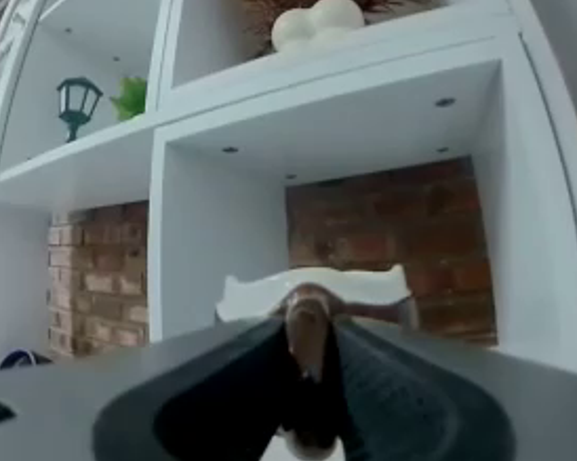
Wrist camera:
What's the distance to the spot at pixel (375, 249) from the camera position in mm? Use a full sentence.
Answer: The estimated depth of the spot at pixel (375, 249) from the camera is 489 mm.
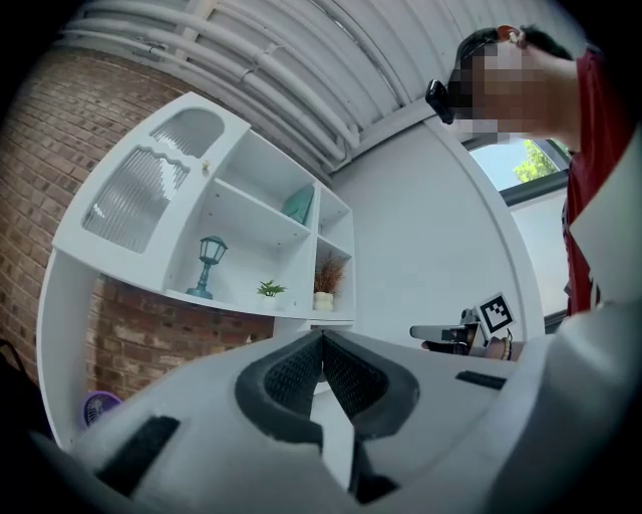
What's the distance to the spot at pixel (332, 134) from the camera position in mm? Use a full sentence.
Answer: The estimated depth of the spot at pixel (332, 134) from the camera is 1337 mm.
